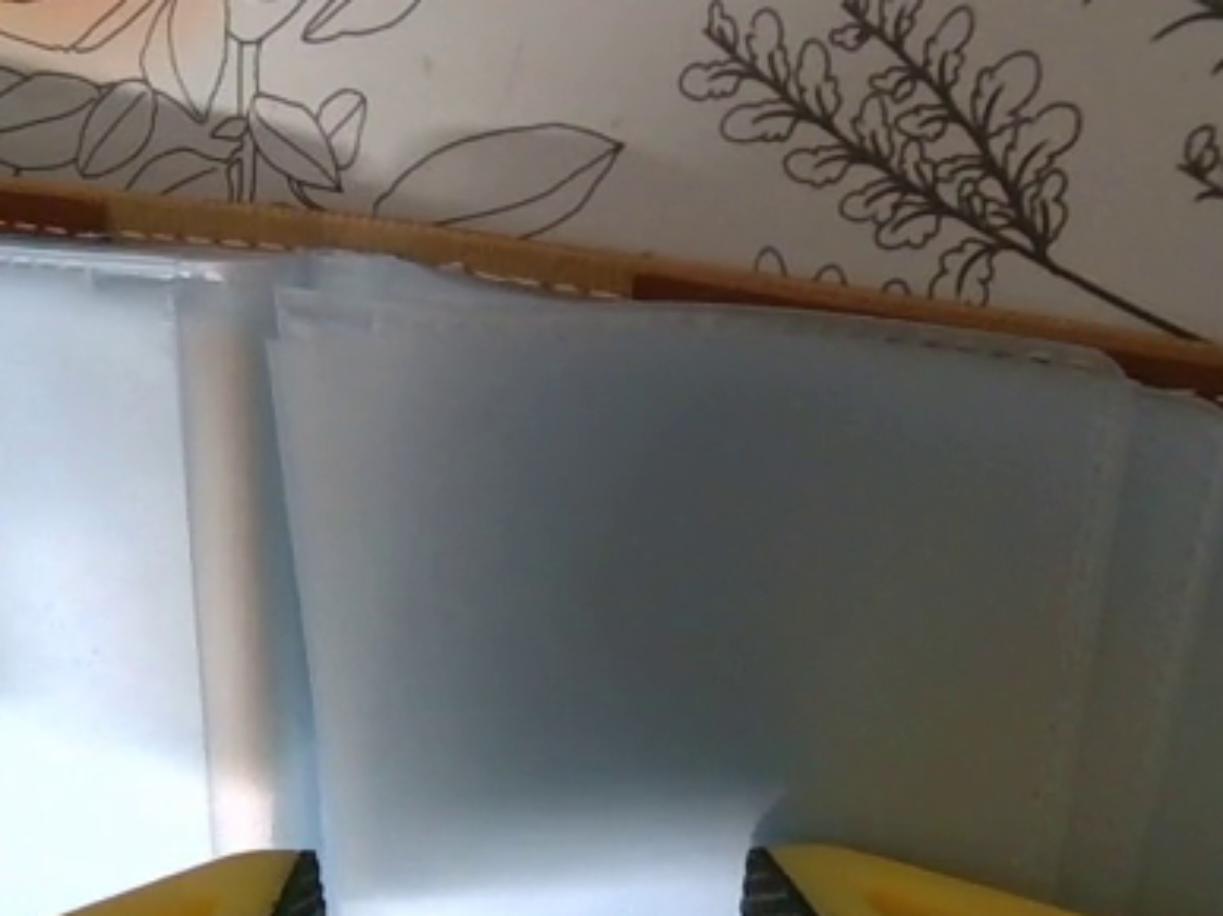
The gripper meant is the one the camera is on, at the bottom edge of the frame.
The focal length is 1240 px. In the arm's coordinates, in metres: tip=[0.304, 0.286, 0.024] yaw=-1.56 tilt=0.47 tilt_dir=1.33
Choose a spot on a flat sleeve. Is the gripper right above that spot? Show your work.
Flat sleeve: pixel (677, 592)
Where the gripper would land: (554, 885)
Gap right in the picture ≈ 0.009 m
Gap up in the picture ≈ 0.027 m
Picture right, in the arm's axes = (cos(yaw), sin(yaw)) = (cos(-1.56), sin(-1.56)) = (0.011, -1.000)
Picture up, in the arm's axes = (-sin(yaw), cos(yaw)) = (1.000, 0.011)
Move = gap right × picture right + gap up × picture up = 0.009 × (0.011, -1.000) + 0.027 × (1.000, 0.011) = (0.027, -0.009) m
Target = tip + move = (0.304, 0.286) + (0.027, -0.009) = (0.331, 0.277) m
Distance to move = √(0.027² + (-0.009)²) = 0.028 m
Lined up (within 0.02 m)? 0.028 ≥ 0.02, so no
